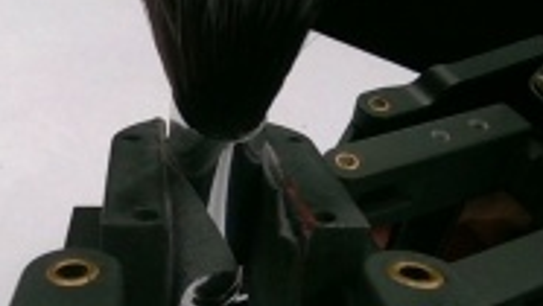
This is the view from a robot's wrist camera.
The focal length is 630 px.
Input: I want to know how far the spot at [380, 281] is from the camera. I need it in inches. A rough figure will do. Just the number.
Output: 3
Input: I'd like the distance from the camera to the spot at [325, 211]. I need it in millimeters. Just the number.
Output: 82
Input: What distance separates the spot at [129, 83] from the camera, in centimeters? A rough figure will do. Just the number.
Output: 33
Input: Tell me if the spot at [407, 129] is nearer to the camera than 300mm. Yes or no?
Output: yes
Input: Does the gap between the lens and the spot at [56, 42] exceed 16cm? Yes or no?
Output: yes
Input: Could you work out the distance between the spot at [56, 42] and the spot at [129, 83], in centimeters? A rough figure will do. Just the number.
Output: 5
